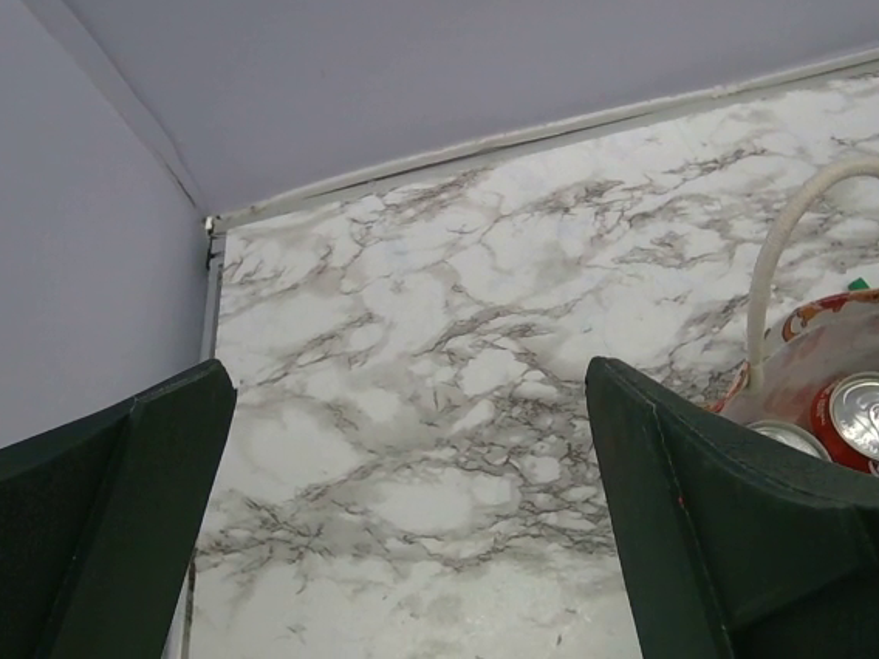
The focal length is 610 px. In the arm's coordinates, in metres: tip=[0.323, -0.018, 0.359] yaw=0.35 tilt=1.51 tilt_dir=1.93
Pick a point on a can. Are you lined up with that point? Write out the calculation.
Can: at (870, 415)
Spot straight below the gripper: (526, 609)
Gap right in the picture ≈ 0.208 m
Gap up in the picture ≈ 0.069 m
Picture right, in the arm's axes = (cos(yaw), sin(yaw)) = (cos(0.35), sin(0.35)) = (0.939, 0.343)
Picture up, in the arm's axes = (-sin(yaw), cos(yaw)) = (-0.343, 0.939)
Move = gap right * picture right + gap up * picture up = 0.208 * (0.939, 0.343) + 0.069 * (-0.343, 0.939) = (0.172, 0.136) m
Target = tip + move = (0.323, -0.018) + (0.172, 0.136) = (0.495, 0.118) m
Distance to move = sqrt(0.172^2 + 0.136^2) = 0.219 m
Lined up (within 0.02 m)? 0.219 >= 0.02, so no
